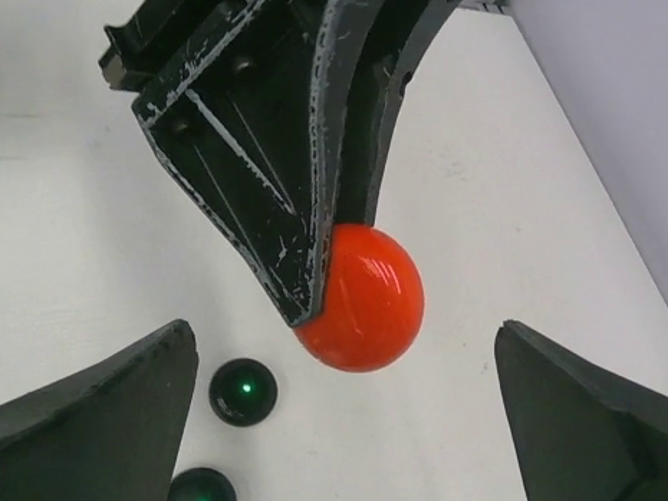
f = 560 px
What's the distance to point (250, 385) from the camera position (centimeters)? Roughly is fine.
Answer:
approx. 40 centimeters
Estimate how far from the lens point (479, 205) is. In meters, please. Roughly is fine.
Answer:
approx. 0.60 meters
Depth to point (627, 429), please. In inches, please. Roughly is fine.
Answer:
approx. 3 inches
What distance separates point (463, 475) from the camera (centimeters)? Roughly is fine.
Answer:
approx. 44 centimeters
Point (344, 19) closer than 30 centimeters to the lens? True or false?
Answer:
true
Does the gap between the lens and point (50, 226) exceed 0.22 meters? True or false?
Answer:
true
